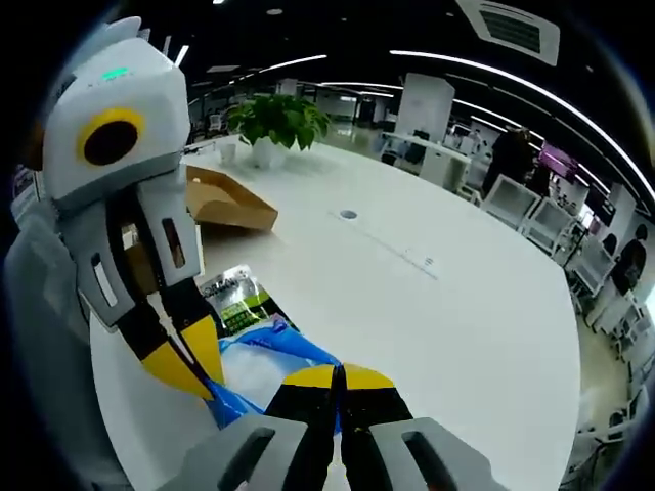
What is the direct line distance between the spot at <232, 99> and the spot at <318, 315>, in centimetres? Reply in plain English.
Best guess: 684.8cm.
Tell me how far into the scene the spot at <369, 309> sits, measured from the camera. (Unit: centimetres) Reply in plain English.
Depth: 29.6cm.
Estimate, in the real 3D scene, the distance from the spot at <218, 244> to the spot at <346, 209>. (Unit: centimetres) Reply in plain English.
roughly 31.0cm
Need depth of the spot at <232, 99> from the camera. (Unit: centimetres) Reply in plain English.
The depth is 429.8cm.
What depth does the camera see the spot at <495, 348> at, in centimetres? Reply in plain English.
I'd say 25.4cm.
